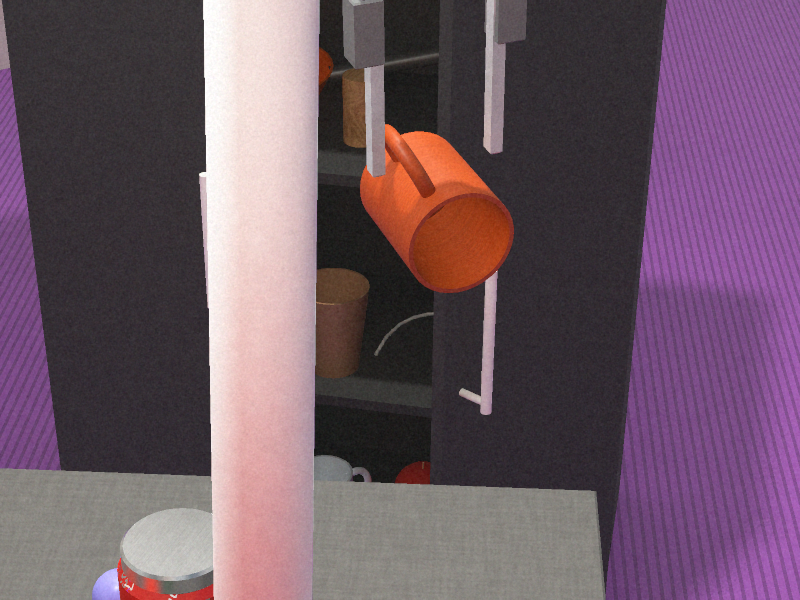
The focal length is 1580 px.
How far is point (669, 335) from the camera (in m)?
2.671
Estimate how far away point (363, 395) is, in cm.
194.4
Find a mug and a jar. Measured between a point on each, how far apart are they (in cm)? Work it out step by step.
Mug: pixel (452, 231), depth ~ 103.8 cm
Jar: pixel (168, 557), depth ~ 102.8 cm
Gap in the image plane ~ 28.1 cm
Depth gap = 103.8 - 102.8 = 1.0 cm
Straight-line distance = sqrt(gap in the image plane**2 + depth gap**2) = sqrt(28.1**2 + 1.0**2) = 28.1 cm
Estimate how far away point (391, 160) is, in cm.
100.4
